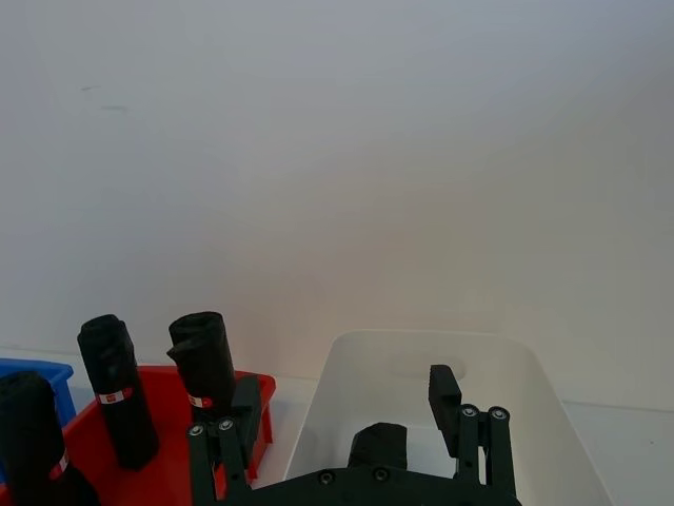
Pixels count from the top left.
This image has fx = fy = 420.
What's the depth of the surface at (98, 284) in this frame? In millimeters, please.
around 570mm
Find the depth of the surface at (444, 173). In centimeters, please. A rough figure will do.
around 43cm
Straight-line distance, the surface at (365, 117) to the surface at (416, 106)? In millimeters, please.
around 52mm
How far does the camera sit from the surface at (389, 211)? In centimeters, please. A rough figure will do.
around 45cm
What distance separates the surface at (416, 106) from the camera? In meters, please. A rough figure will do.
around 0.41m
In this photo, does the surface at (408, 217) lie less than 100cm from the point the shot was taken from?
yes
